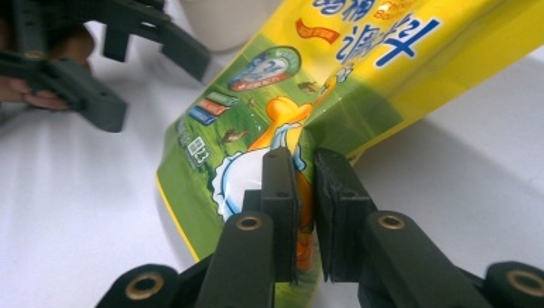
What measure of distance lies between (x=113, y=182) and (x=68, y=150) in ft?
0.196

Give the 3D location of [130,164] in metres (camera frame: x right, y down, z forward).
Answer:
(-0.089, 0.007, 0.194)

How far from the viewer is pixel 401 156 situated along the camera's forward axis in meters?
0.155

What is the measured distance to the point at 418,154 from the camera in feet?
0.503

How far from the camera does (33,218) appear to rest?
0.595 ft

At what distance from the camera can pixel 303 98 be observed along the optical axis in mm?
129

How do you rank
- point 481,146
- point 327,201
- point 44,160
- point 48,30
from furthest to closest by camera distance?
1. point 44,160
2. point 48,30
3. point 481,146
4. point 327,201

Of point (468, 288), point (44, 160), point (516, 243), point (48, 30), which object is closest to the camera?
point (468, 288)

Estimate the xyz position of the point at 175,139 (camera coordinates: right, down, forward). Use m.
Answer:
(-0.048, -0.007, 0.155)

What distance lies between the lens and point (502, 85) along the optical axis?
17.3cm

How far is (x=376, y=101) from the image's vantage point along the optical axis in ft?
0.301

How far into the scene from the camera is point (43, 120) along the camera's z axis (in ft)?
0.820

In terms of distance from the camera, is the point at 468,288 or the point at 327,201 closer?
the point at 468,288

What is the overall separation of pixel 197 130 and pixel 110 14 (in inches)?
4.84

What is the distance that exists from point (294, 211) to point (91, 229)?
14.1 cm

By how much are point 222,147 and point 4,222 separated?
0.158m

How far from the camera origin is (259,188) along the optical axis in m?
0.095

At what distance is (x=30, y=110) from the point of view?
0.867ft

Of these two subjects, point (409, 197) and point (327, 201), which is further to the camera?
point (409, 197)

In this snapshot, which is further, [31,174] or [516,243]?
[31,174]

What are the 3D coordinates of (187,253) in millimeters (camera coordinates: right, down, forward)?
(-40, 47, 145)

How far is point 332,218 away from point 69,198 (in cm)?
17.6

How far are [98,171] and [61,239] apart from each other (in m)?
0.046
